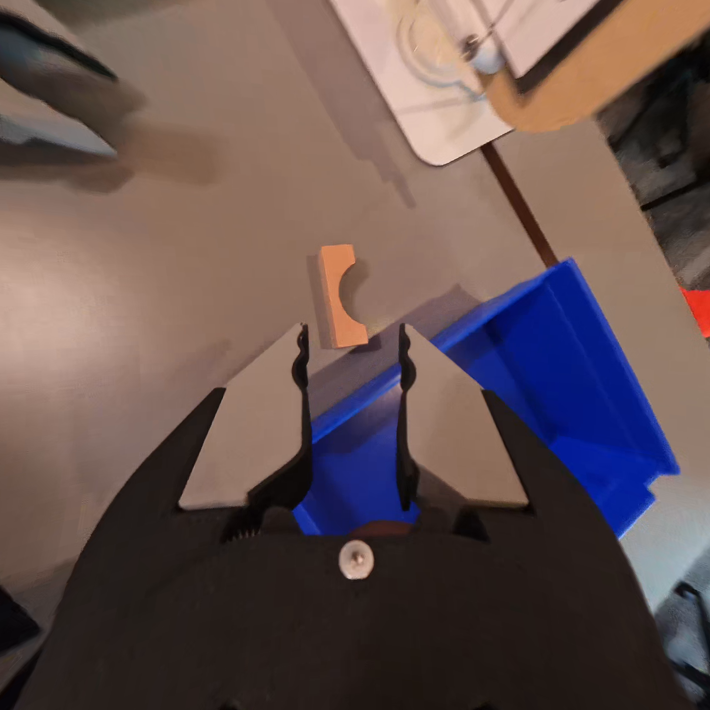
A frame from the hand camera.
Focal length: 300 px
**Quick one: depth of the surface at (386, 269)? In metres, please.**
0.307 metres or so.

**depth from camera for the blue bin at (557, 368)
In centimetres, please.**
Maybe 29.8 centimetres.

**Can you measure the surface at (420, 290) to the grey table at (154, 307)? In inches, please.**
Best guess: 9.9 inches.

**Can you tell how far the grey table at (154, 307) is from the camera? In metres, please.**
About 0.255 metres from the camera.

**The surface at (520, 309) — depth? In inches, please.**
Around 11.6 inches.

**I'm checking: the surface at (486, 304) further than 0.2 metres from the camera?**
Yes

